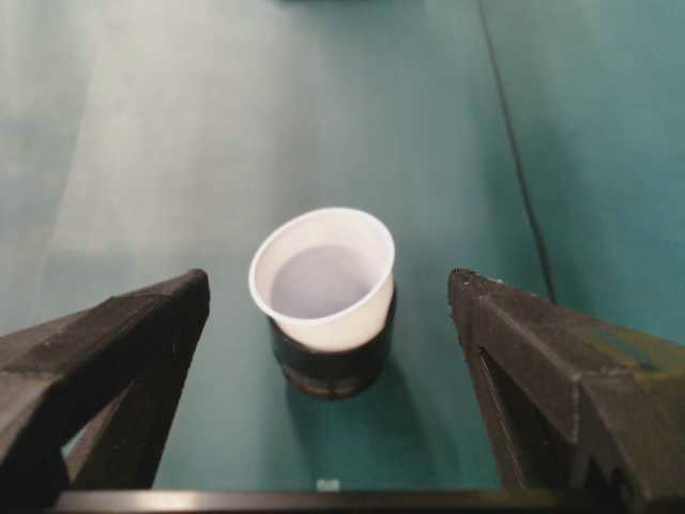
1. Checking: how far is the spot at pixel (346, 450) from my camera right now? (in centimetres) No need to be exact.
38
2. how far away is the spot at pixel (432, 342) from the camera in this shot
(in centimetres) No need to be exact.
42
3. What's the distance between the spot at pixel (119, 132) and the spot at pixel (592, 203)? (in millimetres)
370
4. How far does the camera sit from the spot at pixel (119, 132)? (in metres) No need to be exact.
0.53
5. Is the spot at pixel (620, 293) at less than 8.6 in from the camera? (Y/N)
N
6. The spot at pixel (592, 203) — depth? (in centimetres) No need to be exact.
49
